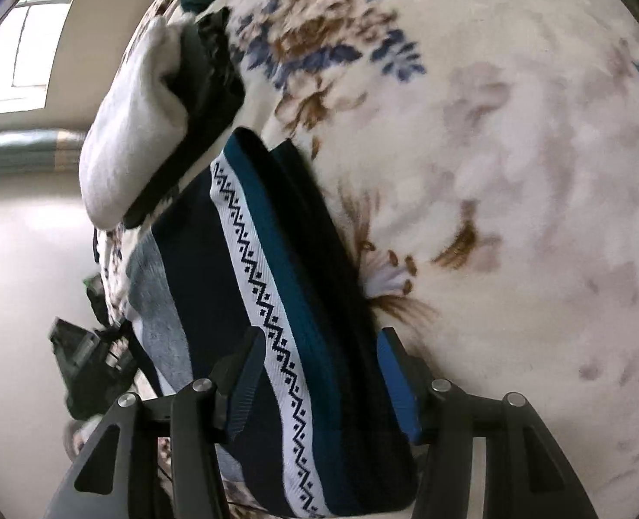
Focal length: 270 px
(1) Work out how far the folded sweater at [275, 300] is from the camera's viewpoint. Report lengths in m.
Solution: Its depth is about 0.140m.
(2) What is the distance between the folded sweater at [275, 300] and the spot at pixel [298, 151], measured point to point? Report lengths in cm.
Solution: Roughly 11.2cm.
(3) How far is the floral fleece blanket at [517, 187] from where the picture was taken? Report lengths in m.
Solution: Looks like 0.101m.
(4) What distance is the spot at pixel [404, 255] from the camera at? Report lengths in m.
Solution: 0.143m, roughly.
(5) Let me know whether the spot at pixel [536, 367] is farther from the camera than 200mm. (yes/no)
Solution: no
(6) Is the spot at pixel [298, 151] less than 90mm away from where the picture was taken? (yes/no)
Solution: no
